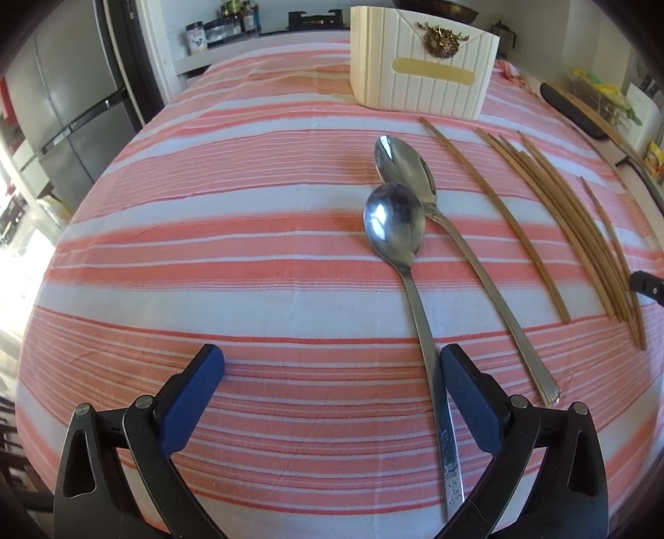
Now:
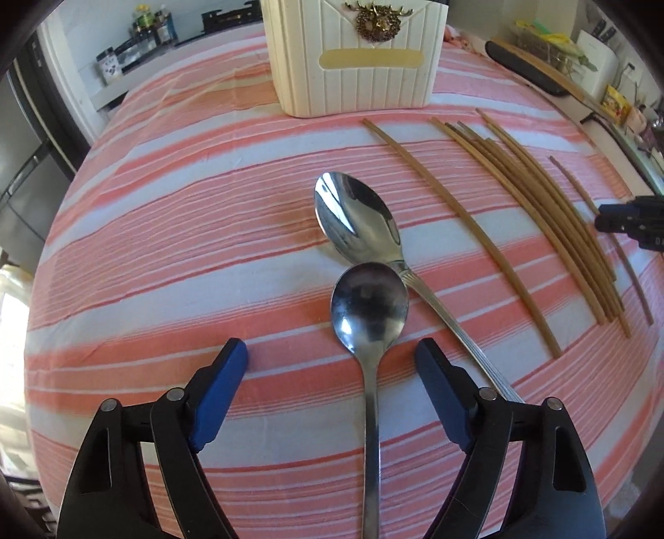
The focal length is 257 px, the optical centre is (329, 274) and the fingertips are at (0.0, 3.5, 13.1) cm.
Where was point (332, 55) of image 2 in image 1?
[402, 62]
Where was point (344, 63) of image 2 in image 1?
[411, 70]
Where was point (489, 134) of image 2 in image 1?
[524, 149]
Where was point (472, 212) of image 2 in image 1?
[499, 194]
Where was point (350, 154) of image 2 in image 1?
[407, 138]
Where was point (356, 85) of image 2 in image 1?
[419, 90]
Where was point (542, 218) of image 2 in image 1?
[561, 217]
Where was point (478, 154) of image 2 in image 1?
[512, 161]
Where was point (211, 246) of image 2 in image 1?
[283, 170]
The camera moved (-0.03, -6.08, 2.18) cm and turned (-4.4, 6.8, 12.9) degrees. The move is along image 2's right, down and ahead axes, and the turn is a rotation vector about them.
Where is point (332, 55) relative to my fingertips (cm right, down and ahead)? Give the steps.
Match in image 1: (402, 62)
Lens distortion: too large to triangulate
Depth by eye ~ 15.1 cm
Right of the camera ~ 0.2 cm
Down from the camera ~ -17.7 cm
Offset = (right, down, depth) - fingertips = (0.2, -17.7, 15.1) - (0.0, 3.5, 13.1) = (0.2, -21.2, 2.0) cm
Would closing now pinch that exact spot? no
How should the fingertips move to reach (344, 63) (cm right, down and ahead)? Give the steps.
Match in image 1: (411, 70)
Lens distortion: too large to triangulate
Depth by eye ~ 15.9 cm
Right of the camera ~ 1.2 cm
Down from the camera ~ -17.5 cm
Offset = (right, down, depth) - fingertips = (1.2, -17.5, 15.9) - (0.0, 3.5, 13.1) = (1.2, -21.0, 2.8) cm
Would closing now pinch that exact spot? no
